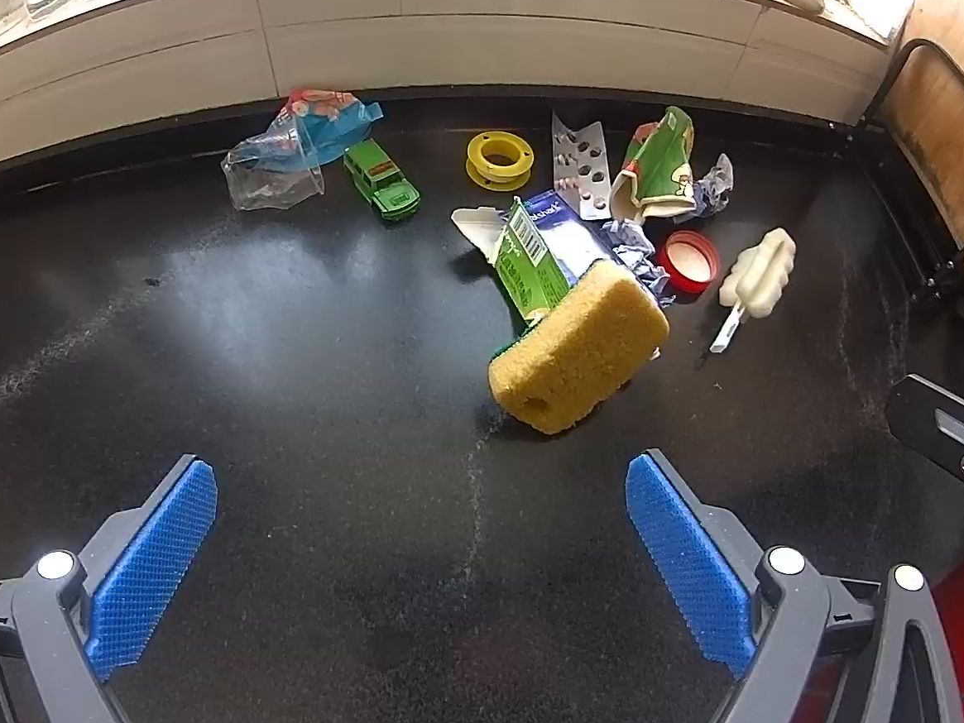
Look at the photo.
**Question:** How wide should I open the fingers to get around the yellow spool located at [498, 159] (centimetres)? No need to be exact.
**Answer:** Approximately 6 centimetres

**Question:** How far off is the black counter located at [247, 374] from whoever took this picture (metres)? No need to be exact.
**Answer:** Approximately 0.33 metres

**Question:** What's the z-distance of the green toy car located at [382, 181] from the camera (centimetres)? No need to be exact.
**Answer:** Approximately 39 centimetres

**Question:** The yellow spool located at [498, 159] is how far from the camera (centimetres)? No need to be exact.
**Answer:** Approximately 43 centimetres

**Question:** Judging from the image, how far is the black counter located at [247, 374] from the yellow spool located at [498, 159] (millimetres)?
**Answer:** Approximately 273 millimetres

